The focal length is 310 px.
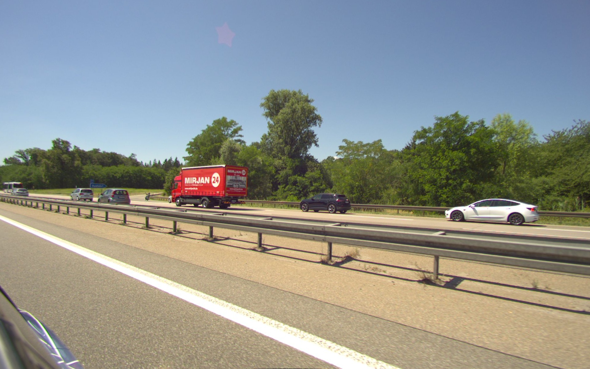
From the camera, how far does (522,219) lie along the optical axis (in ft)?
53.8

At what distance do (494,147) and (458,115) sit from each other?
181 inches

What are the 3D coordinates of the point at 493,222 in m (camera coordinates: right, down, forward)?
(11.48, 2.12, 17.28)

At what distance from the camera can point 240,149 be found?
156 ft

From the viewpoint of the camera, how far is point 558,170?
4489 centimetres

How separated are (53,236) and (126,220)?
17.2 ft

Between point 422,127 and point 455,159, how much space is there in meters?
4.17

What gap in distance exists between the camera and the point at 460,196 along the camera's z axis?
82.0ft

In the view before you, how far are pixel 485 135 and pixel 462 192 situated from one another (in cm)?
469

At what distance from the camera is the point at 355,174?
32.1m

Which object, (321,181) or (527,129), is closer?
(527,129)

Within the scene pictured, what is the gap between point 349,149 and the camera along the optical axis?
3408 centimetres

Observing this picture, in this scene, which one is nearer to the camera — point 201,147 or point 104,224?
point 104,224

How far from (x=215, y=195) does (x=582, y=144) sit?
49.8 metres

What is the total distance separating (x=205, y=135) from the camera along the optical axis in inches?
2545

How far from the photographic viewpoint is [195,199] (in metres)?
29.1

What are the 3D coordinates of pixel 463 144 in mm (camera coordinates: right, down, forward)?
(14257, -3171, 25306)

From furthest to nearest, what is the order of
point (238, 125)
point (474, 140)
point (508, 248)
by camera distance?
point (238, 125) > point (474, 140) > point (508, 248)

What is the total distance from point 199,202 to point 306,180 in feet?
173

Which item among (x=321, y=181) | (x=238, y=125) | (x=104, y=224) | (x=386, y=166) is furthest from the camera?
(x=321, y=181)

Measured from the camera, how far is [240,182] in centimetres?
2445

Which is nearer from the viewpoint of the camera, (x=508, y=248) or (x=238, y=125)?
(x=508, y=248)

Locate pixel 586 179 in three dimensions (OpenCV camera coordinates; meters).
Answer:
(37.56, -0.52, 38.89)
